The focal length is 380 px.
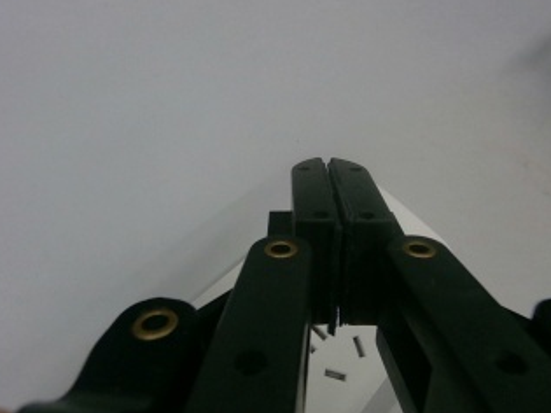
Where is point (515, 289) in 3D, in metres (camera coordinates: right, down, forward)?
(0.130, 0.045, 0.196)

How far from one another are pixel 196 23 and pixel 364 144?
0.510 ft

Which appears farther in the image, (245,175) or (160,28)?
(160,28)

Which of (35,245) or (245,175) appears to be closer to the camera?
(35,245)

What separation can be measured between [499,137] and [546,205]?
0.059m

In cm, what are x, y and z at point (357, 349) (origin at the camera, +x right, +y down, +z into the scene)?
(3.1, 5.3, 13.9)

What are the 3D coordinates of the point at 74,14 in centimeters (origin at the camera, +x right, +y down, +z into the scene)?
(-13.8, -13.2, 27.0)

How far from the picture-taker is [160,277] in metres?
0.176

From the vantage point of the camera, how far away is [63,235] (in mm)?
181

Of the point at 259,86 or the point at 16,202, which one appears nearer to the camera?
the point at 16,202

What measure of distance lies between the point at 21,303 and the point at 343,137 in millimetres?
188

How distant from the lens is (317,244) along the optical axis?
0.083 meters

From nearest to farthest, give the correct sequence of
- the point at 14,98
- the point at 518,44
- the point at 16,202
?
the point at 16,202 < the point at 14,98 < the point at 518,44

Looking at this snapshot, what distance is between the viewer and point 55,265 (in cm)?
17.3

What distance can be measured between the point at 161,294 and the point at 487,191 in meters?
0.201

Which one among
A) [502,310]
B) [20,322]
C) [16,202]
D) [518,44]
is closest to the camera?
[502,310]

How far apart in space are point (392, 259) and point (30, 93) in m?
0.236

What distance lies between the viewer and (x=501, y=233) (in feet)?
0.710

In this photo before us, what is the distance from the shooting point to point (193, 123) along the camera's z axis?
23.0 cm

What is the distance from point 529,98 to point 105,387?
13.86 inches

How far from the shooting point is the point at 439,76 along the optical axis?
29.3 cm

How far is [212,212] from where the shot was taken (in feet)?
0.651

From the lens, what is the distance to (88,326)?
16.1cm
